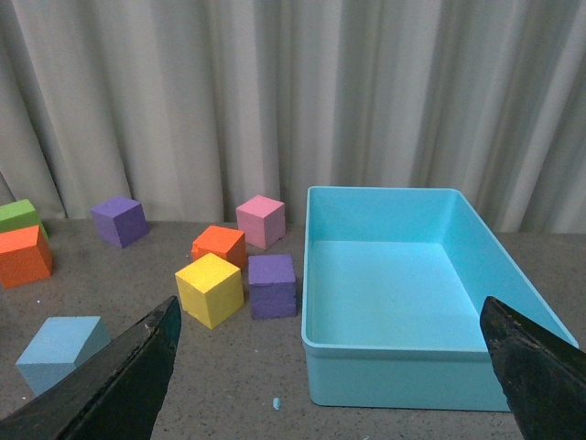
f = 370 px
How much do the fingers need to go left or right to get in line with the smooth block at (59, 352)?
Left: 23.6 centimeters

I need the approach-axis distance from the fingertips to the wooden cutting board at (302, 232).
Not visible

